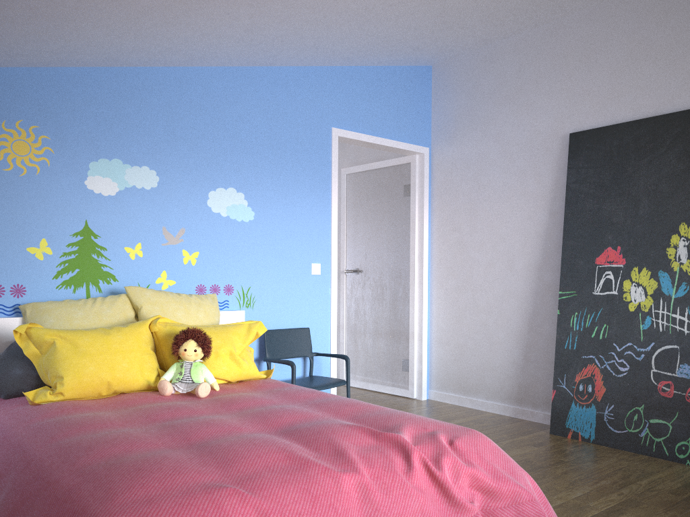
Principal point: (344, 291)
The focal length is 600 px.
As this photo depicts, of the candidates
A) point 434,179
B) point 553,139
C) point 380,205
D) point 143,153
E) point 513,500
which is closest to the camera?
point 513,500

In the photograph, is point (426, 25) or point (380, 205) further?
point (380, 205)

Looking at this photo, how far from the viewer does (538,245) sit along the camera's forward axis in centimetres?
426

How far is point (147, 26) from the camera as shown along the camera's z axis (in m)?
2.80

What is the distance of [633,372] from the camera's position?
140 inches

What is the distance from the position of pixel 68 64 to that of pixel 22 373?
165 centimetres

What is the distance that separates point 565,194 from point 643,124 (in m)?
0.65

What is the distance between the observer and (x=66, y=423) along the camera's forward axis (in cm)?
222

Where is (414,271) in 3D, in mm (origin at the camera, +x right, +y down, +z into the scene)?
(589, -166, 5041)

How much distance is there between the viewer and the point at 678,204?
3.45 meters

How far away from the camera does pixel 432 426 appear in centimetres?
228

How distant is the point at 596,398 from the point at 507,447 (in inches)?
25.9

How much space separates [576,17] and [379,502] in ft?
11.9

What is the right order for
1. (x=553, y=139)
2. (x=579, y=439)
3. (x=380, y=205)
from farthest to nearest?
(x=380, y=205) > (x=553, y=139) > (x=579, y=439)

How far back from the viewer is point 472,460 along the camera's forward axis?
6.84 feet

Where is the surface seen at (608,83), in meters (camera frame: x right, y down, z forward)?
(1.70, -1.34, 3.86)

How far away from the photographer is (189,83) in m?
3.67

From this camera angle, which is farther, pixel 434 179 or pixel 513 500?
pixel 434 179

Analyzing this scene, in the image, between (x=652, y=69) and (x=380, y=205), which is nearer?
(x=652, y=69)

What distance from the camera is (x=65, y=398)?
8.56 ft

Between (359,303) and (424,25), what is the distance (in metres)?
2.60

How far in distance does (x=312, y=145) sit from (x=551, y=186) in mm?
1711

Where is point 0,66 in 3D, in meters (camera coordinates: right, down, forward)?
(-1.74, -1.14, 3.01)
